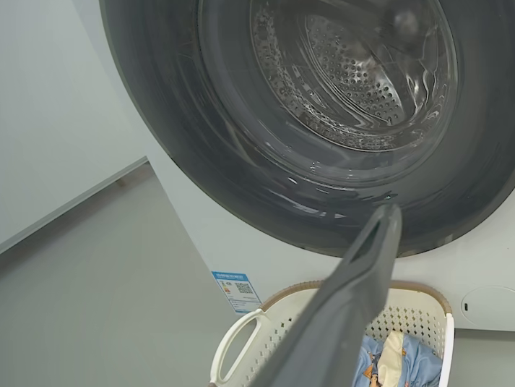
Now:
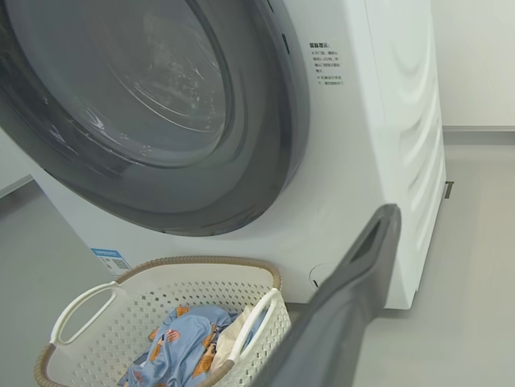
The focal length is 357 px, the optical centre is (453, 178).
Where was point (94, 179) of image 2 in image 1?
[260, 198]
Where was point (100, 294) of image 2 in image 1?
[249, 323]
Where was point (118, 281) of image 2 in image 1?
[263, 309]
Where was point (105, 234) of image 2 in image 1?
[235, 256]
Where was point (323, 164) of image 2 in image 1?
out of view
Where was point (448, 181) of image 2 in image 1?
out of view
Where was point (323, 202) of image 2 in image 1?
[510, 224]
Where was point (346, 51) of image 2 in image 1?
out of view
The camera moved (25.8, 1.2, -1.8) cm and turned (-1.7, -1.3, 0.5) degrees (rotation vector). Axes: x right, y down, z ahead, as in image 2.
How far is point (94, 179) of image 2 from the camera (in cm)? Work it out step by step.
Same point in image 1: (260, 198)
Lens distortion: too large to triangulate
Depth by eye ≈ 46.5 cm
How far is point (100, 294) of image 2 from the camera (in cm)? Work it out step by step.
Same point in image 1: (249, 323)
Lens distortion: too large to triangulate
Depth by eye ≈ 50.3 cm
